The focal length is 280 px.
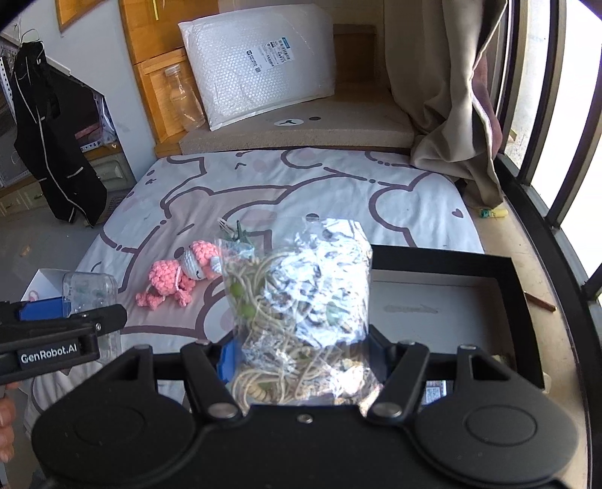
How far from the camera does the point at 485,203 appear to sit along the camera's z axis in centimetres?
51.8

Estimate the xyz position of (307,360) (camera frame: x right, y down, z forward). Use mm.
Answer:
(0, 43, 114)

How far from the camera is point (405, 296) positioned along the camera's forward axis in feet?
1.09

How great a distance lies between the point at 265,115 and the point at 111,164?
1.813 feet

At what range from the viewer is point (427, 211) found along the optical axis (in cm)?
43.9

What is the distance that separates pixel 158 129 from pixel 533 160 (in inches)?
33.54

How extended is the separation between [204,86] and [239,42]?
0.489ft

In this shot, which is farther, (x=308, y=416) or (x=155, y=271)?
(x=155, y=271)

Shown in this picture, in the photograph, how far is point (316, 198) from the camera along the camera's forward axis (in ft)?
1.55

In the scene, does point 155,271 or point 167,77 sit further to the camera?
point 167,77

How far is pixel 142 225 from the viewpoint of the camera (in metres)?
0.46

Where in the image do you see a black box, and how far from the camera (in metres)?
[444,263], 0.311 metres

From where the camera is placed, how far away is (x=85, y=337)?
112 mm

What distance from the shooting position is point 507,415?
44 mm

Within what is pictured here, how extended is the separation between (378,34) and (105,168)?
41.96 inches

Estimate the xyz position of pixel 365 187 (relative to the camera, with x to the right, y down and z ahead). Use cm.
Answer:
(10.5, -13.1, 48.8)

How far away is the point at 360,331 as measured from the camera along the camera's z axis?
4.71 inches

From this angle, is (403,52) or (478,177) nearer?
(478,177)
